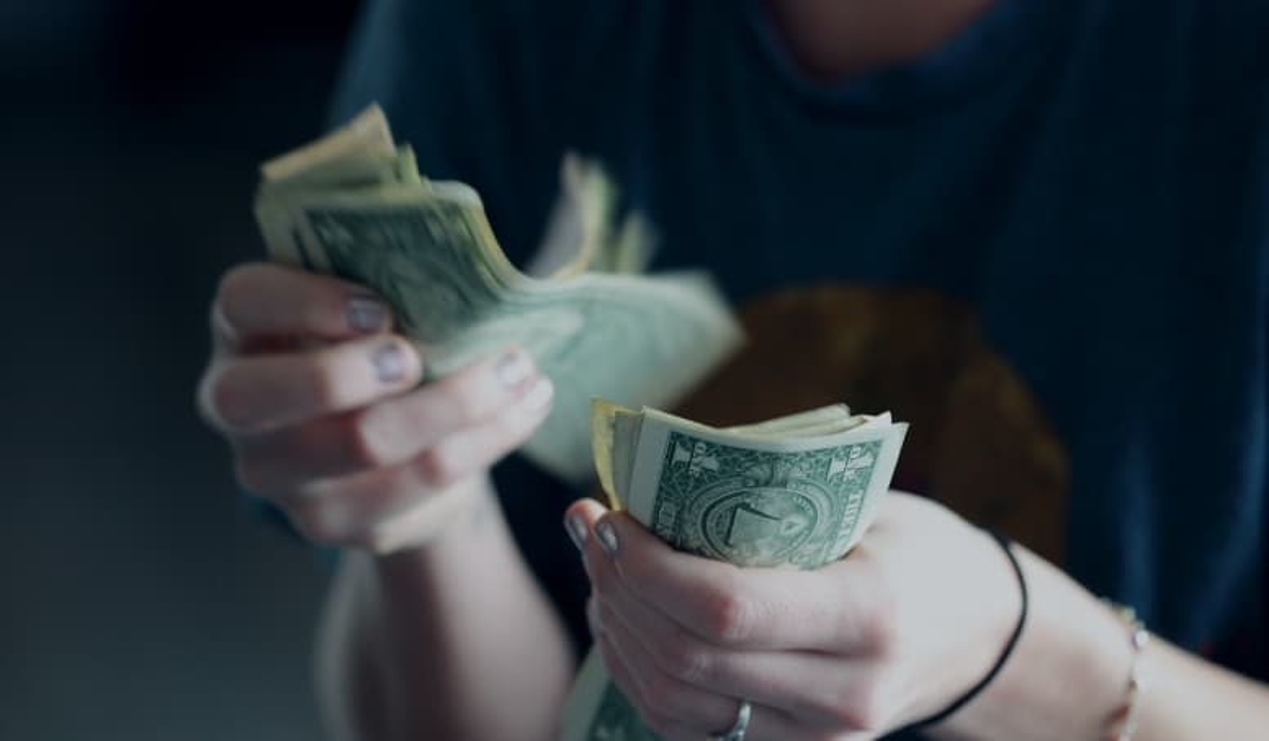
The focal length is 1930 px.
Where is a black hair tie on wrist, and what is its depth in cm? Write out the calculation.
Location: (1003, 653)
Opposite edges: (934, 725), (1021, 565)
Span in pixels = sqrt((1021 - 934)**2 + (725 - 565)**2) = 182 px
Actual span ~ 5.2 cm
Distance from the camera = focal length * actual span / span in pixels = 1930 * 5.2 / 182 = 55.1 cm
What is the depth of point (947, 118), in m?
0.687
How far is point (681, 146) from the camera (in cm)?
73.0
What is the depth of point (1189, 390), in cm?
66.0
